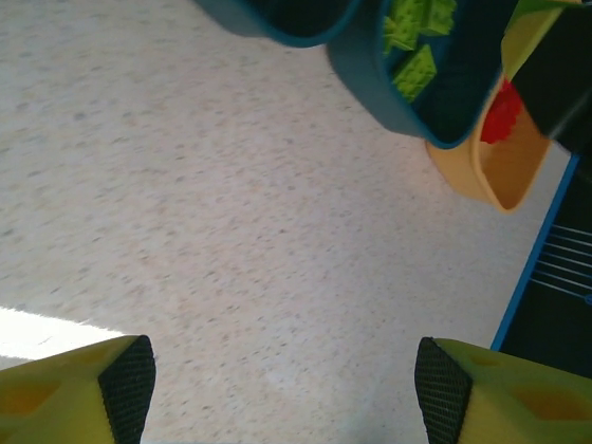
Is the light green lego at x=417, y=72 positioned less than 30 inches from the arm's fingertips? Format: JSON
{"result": true}

